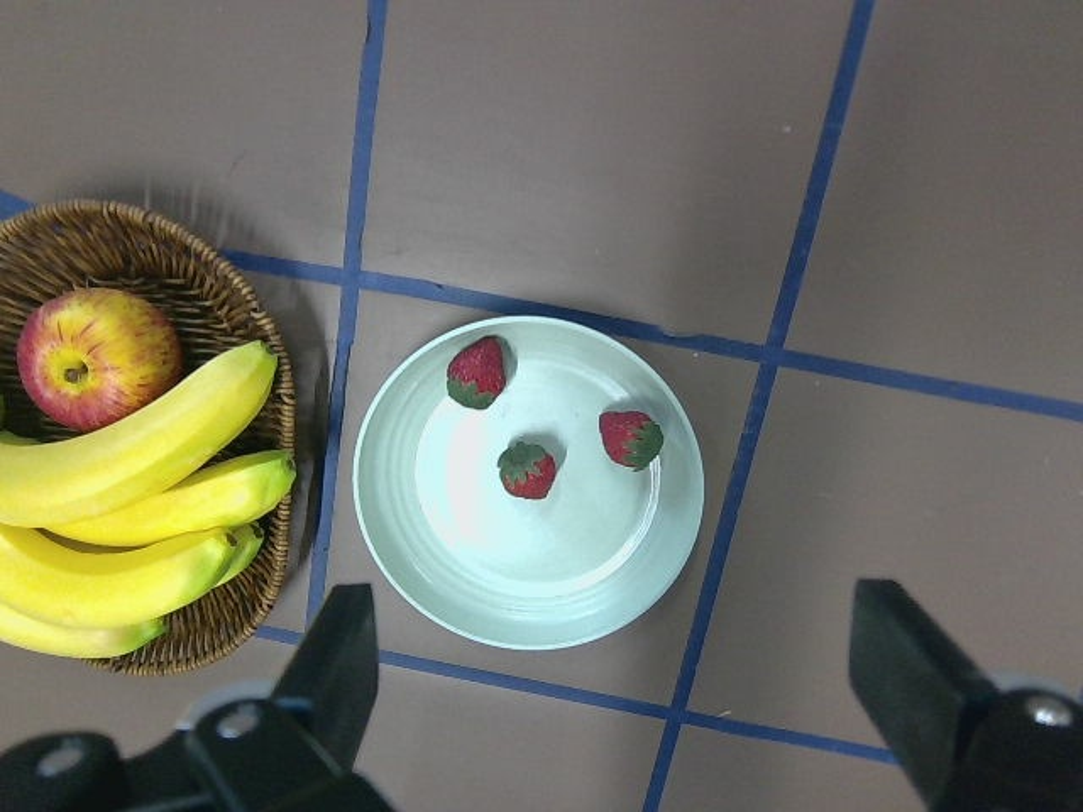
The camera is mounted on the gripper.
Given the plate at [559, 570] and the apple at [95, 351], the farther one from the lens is the plate.
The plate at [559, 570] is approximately 0.19 m in width.
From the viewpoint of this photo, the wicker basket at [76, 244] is 0.43 m away.
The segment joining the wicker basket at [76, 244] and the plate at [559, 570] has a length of 0.32 m.
